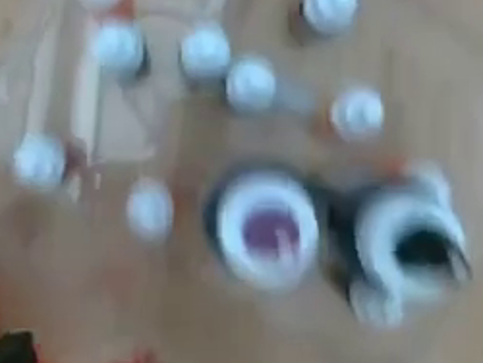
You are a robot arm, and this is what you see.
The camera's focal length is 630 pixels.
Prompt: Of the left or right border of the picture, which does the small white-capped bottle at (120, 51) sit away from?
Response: Right

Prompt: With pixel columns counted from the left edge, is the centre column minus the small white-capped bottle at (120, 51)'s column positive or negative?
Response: Positive

